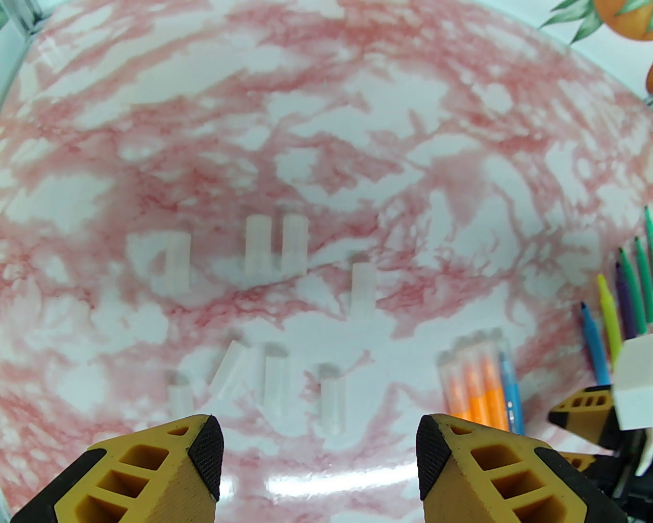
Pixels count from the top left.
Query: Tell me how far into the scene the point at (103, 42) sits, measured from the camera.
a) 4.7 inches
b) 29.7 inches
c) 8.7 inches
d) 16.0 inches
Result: c
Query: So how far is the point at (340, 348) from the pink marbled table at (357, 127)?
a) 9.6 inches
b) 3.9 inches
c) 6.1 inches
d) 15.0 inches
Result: c
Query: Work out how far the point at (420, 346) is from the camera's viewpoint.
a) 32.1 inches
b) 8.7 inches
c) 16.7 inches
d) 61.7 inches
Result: b
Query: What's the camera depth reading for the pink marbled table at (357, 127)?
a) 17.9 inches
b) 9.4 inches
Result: b
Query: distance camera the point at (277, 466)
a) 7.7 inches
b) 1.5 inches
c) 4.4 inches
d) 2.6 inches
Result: a
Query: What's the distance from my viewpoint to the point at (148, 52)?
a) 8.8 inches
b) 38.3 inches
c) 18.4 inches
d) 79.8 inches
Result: a
